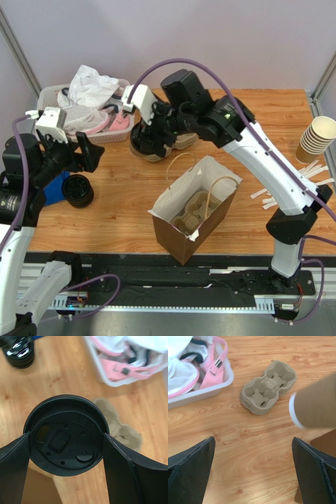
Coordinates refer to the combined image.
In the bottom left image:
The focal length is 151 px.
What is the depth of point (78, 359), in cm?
52.2
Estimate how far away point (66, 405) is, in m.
0.140
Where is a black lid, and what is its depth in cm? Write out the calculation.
Location: (65, 436)
Edges: (57, 396), (77, 474)
Size in pixels = √((77 - 57)² + (474 - 396)²) = 81 px
Physical size ≈ 8.1 cm
Depth = focal length × physical size / size in pixels = 151 × 8.1 / 81 = 15.1 cm
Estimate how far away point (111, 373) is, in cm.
44.5
